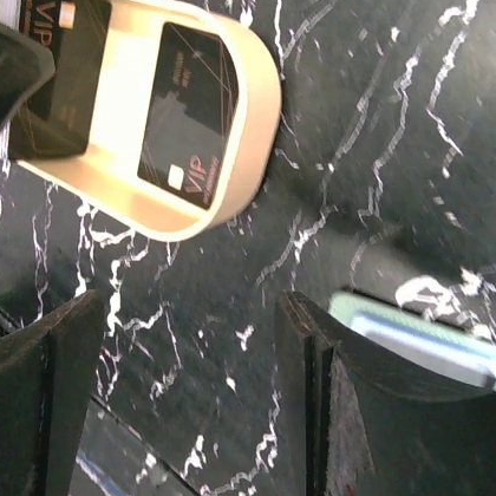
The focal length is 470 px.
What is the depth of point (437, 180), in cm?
18.8
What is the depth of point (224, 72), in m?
0.222
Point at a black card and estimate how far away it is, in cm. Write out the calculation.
Location: (195, 85)
Edge pixels: (177, 195), (205, 33)
Size in the image = sqrt((205 - 177)^2 + (195 - 33)^2) = 164 px
True size ≈ 8.3 cm
Distance = focal length * true size / size in the image = 470 * 8.3 / 164 = 23.8 cm
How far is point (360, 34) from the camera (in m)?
0.190
